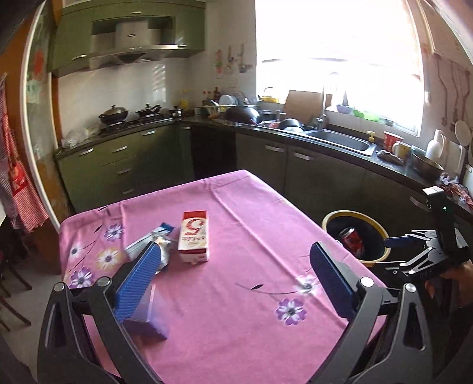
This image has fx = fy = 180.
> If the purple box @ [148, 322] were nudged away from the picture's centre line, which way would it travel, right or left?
Left
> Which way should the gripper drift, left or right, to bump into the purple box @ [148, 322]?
Left
